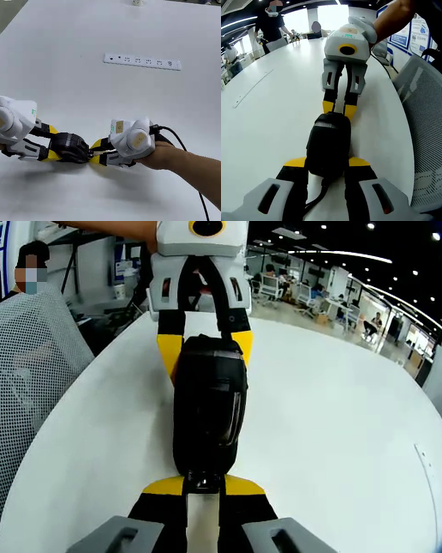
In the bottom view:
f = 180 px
Pick the nearer of point <103, 259> and the tape measure at <210, 400>. the tape measure at <210, 400>
what's the real distance point <174, 363> to the tape measure at <210, 400> 2.0 inches
Has point <196, 483> got more than 2.1 inches of space between it and the camera? yes
Does the camera see point <228, 437> at a greater distance than point <334, 281>? no
How far is point <174, 363> from where the picture was taken? 5.6 inches
Which is closest to the camera between point <302, 292> and point <261, 400>? point <261, 400>
